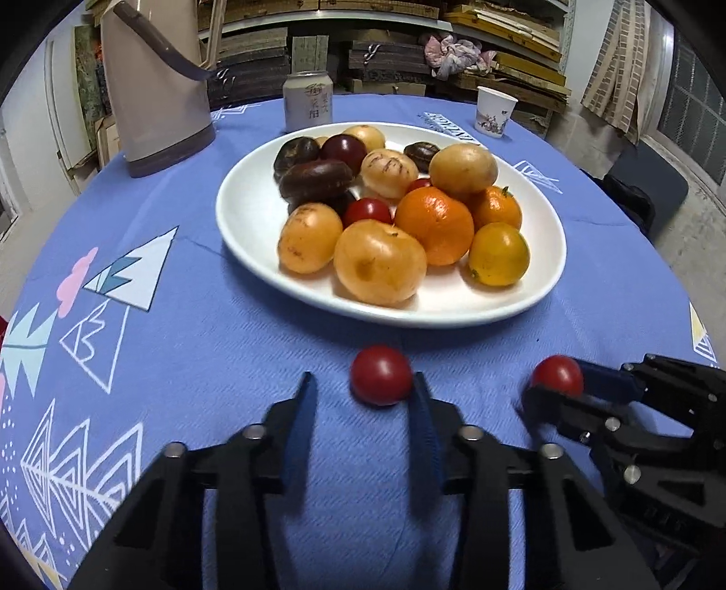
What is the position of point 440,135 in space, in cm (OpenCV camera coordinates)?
(8.2, -18.8, 25.2)

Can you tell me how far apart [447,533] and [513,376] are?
89mm

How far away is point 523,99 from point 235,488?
5.515 ft

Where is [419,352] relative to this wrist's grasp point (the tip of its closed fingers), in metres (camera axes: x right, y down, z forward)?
(0.029, -0.012, 0.011)

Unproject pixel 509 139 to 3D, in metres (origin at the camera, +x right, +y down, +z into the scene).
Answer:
(0.264, -0.310, 0.388)

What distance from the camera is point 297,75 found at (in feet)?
0.82

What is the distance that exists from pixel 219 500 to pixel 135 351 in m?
0.14

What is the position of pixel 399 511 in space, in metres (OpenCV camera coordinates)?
(0.015, 0.086, 0.095)

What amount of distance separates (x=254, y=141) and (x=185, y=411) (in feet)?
1.13

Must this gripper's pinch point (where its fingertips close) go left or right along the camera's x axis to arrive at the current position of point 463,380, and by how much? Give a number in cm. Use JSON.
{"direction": "right", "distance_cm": 5.1}

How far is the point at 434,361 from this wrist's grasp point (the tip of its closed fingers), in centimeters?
3.8

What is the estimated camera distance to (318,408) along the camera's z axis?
122 mm

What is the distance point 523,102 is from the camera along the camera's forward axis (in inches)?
39.47

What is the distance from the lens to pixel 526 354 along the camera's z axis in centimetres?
14.3

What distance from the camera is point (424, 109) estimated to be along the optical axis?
0.43m

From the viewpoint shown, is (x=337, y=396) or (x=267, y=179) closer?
(x=337, y=396)

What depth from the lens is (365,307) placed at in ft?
0.36

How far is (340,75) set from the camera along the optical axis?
112.4 centimetres

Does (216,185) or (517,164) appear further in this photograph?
(517,164)

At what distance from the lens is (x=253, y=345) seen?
0.453 ft

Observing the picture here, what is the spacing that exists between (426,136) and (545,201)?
0.483 ft

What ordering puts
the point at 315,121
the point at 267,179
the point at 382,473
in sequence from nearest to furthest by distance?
1. the point at 382,473
2. the point at 267,179
3. the point at 315,121

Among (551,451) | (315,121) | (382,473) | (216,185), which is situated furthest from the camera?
(315,121)

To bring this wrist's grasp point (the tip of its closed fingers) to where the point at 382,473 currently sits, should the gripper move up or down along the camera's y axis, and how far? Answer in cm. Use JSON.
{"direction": "down", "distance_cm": 3.6}

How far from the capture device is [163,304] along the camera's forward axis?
150 millimetres

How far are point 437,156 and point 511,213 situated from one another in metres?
0.06

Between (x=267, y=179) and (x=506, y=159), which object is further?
(x=506, y=159)
